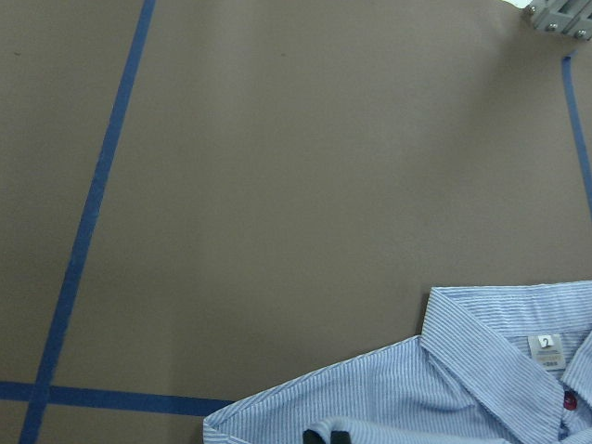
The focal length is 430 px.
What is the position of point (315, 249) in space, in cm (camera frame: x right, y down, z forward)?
(1.2, 1.7, 26.9)

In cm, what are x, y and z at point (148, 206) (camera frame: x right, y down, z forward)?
(-9.1, -0.9, 26.6)

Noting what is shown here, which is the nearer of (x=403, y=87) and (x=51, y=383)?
(x=51, y=383)

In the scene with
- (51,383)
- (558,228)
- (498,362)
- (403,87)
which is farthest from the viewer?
(403,87)

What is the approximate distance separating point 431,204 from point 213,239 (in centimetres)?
14.6

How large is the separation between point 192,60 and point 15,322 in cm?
20.2

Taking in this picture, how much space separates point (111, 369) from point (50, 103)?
6.95 inches

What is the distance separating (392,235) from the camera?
27.8 centimetres

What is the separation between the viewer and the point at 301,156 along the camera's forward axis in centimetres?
29.1

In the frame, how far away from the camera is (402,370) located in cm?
25.3

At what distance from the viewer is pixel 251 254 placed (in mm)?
263

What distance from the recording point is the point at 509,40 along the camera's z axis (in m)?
0.356

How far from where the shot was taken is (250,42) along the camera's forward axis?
32.1cm

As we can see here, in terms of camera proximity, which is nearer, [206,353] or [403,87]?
[206,353]

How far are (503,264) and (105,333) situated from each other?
24.8cm

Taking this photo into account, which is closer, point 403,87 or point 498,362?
point 498,362

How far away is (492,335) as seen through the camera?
270 mm

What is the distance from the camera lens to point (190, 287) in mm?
252

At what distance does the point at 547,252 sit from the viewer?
0.950 ft

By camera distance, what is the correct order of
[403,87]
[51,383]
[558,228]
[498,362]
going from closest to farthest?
[51,383]
[498,362]
[558,228]
[403,87]

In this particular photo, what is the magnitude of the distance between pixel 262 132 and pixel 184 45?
9.1 centimetres

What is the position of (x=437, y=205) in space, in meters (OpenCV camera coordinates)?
(0.095, -0.011, 0.290)

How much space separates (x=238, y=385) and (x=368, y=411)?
0.076 metres
